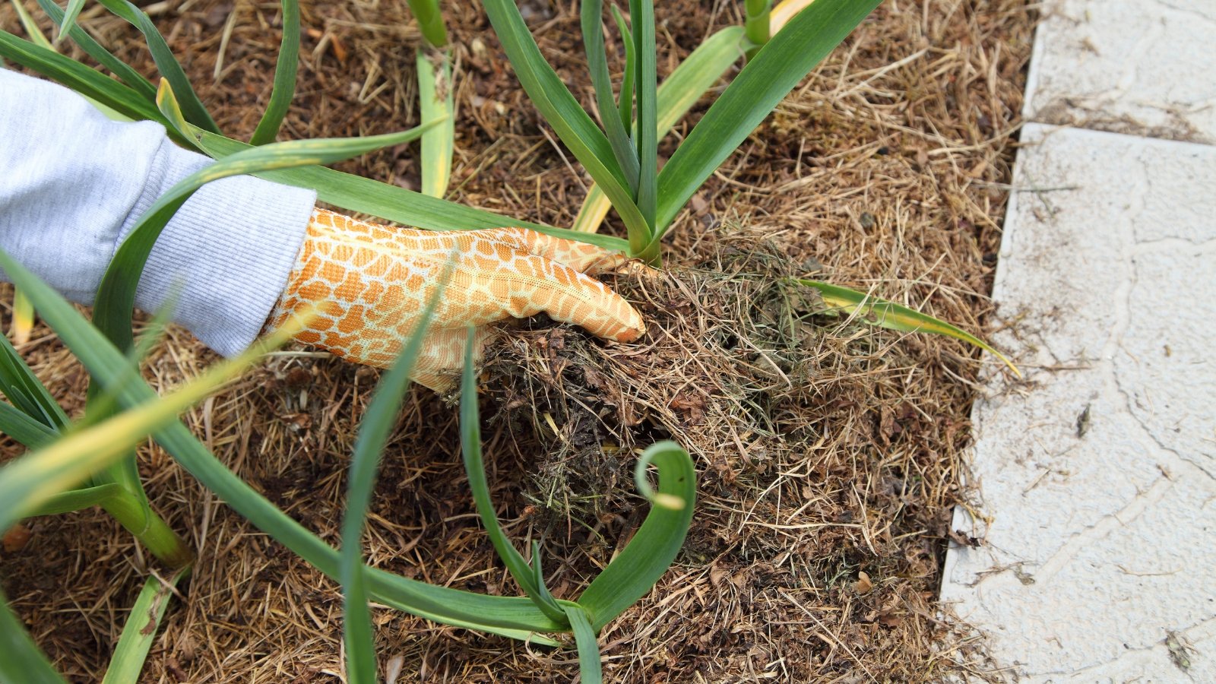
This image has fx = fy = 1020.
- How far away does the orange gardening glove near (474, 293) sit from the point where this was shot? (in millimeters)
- 494 millimeters
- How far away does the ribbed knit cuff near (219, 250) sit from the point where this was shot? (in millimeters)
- 464 millimeters
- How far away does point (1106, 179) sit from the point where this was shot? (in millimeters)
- 613 millimeters
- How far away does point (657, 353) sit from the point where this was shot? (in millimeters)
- 520 millimeters
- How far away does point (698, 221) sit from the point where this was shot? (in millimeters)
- 606 millimeters
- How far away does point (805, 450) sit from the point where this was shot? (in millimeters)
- 536 millimeters
